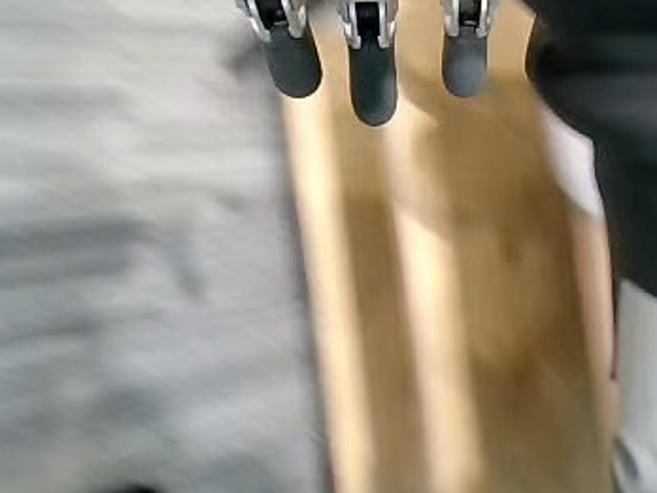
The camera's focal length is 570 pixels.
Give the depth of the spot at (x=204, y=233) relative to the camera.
58 cm
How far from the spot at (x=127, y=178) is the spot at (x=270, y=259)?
16 cm
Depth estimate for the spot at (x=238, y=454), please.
61 cm
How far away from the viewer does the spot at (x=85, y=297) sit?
54 cm
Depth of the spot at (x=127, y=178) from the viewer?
55 cm
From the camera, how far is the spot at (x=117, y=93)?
54 cm
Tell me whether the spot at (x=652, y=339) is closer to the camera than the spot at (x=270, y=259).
yes
